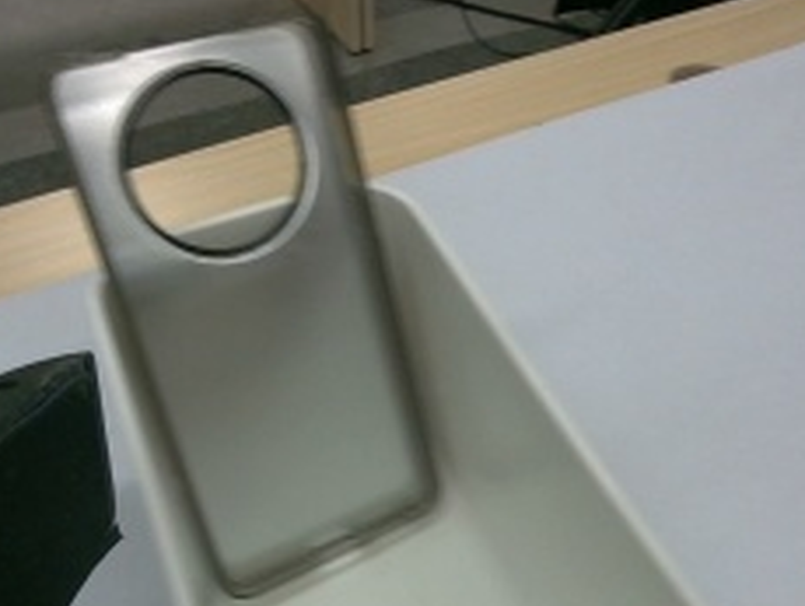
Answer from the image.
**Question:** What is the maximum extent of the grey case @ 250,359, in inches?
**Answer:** 6.4 in

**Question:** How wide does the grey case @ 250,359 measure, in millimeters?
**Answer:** 74 mm

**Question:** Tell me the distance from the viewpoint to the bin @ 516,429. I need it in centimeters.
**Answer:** 20.4 cm

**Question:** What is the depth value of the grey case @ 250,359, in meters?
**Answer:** 0.227 m

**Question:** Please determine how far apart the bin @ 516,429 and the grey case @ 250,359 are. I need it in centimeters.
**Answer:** 8.2 cm

